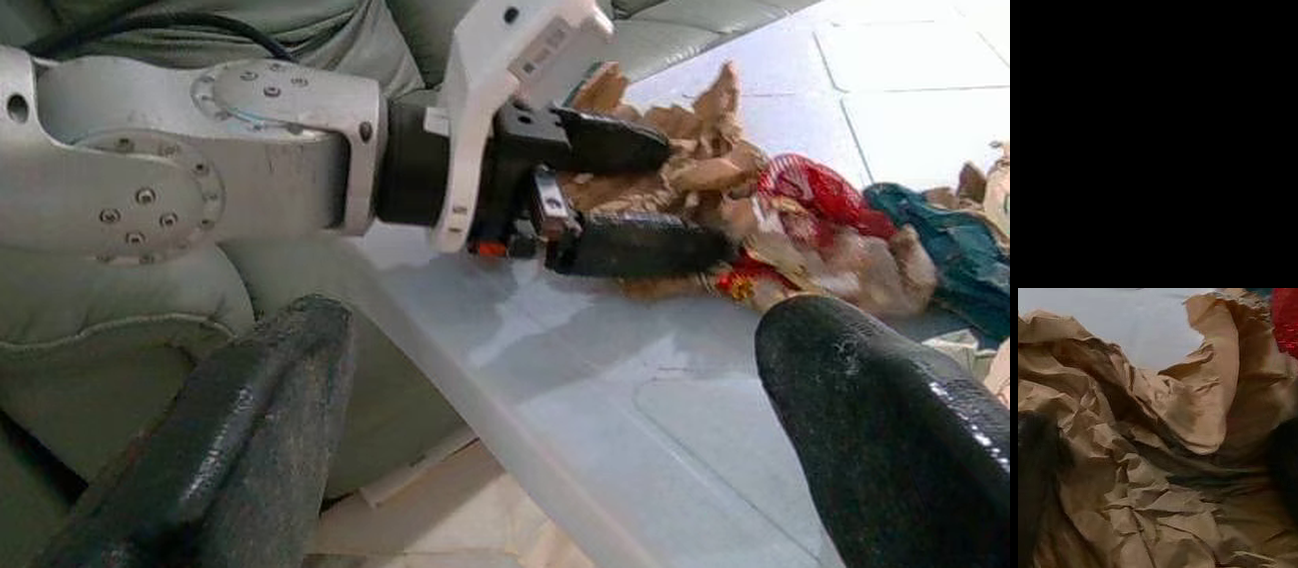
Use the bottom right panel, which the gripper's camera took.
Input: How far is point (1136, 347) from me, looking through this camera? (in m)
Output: 0.168m.
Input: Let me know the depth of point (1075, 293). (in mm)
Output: 200mm.
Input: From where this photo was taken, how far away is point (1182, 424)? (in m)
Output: 0.099m.
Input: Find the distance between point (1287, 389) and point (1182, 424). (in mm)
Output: 29mm.
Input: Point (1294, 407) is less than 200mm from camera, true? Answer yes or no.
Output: Yes.
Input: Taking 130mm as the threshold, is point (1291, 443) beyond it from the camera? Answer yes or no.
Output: No.
